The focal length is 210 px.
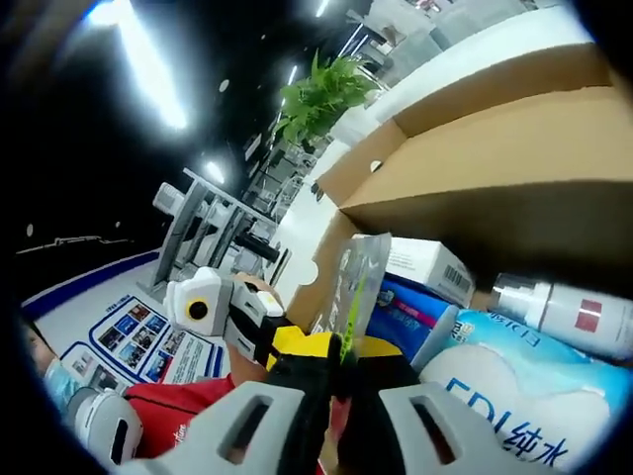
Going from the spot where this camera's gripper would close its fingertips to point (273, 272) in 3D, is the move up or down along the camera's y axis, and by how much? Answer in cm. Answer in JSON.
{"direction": "down", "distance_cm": 7.4}

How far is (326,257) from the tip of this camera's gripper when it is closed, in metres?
0.10

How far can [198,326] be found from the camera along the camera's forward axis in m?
0.17

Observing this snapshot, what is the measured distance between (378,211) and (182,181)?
3.67 metres

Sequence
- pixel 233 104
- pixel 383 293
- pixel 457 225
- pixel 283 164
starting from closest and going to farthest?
pixel 457 225 < pixel 383 293 < pixel 233 104 < pixel 283 164

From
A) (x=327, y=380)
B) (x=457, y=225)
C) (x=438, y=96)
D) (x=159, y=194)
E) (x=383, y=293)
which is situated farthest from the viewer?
(x=159, y=194)

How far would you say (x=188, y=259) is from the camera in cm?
240.5

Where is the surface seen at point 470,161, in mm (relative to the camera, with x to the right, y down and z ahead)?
(78, -45, 93)

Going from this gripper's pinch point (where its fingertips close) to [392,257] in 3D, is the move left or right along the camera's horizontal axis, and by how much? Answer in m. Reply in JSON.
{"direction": "right", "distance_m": 0.032}

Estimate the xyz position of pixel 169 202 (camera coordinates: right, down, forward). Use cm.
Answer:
(-176.0, -41.5, 172.3)

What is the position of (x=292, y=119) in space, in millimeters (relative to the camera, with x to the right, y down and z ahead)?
(-126, -382, 567)

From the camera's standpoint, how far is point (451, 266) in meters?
0.11

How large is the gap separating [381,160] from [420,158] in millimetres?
83

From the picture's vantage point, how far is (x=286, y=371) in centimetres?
6.5

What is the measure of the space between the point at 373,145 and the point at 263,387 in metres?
0.25

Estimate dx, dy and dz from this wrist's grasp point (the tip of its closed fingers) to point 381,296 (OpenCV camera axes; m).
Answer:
(0.024, -0.016, 0.015)

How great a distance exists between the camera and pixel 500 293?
9.2cm

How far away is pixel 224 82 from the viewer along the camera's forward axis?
6.950ft

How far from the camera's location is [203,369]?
144.3cm

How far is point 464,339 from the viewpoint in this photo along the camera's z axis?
0.252 ft

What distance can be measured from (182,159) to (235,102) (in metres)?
1.37

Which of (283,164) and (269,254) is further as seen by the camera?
(283,164)

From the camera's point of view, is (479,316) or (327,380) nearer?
(327,380)

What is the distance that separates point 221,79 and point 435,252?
344.5 centimetres

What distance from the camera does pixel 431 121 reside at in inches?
7.91

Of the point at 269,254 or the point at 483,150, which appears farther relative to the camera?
the point at 269,254

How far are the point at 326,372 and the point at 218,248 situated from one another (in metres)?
2.38
